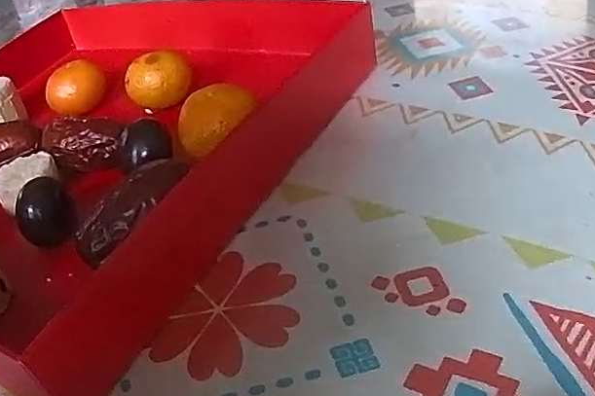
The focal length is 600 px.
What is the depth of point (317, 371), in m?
0.17
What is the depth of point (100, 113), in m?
0.31
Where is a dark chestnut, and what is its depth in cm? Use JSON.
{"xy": [47, 213], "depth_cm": 22.4}
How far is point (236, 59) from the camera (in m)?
0.32
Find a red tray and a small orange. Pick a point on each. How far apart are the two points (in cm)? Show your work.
Red tray: pixel (74, 328), depth ≈ 15.9 cm
Small orange: pixel (214, 108), depth ≈ 23.2 cm
Offset across the image ≈ 8.8 cm
Depth offset = 23.2 − 15.9 = 7.3 cm
Total distance = √(offset across the image² + depth offset²) = √(8.8² + 7.3²) = 11.4 cm
